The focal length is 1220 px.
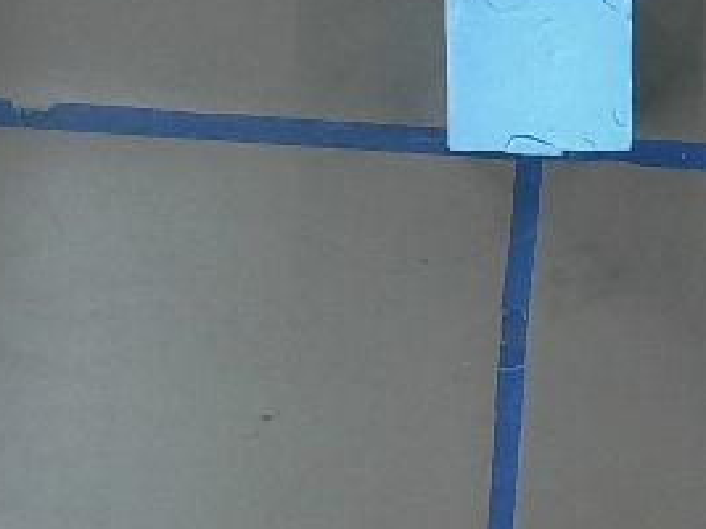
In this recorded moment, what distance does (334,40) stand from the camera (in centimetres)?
45.6

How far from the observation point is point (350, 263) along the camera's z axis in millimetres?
466

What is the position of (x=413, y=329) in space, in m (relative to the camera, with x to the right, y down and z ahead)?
(0.023, 0.025, 0.467)

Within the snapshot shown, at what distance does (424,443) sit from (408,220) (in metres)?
0.09

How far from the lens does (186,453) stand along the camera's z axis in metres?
0.48

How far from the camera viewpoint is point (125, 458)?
48.3cm

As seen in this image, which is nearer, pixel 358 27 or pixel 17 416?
pixel 358 27

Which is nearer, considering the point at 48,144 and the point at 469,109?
the point at 469,109

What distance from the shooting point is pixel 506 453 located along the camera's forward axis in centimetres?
46.9

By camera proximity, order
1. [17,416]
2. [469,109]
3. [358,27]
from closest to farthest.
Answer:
[469,109] → [358,27] → [17,416]

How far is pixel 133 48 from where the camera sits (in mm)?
463

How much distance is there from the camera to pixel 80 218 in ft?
1.55

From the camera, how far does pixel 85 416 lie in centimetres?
48.2

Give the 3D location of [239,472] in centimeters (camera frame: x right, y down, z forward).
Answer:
(-4.4, 8.1, 48.0)

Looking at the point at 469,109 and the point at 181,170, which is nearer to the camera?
the point at 469,109

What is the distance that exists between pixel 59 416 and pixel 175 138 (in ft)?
0.38

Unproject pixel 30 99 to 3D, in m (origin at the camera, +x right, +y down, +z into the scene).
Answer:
(-0.117, -0.059, 0.469)

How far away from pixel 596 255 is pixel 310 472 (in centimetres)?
13.9

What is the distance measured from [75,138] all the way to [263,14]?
0.273ft

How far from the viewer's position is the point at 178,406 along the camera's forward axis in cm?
47.8

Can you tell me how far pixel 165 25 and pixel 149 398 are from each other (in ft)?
0.46

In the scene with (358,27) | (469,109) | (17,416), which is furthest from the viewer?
(17,416)

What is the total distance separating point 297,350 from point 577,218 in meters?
0.12
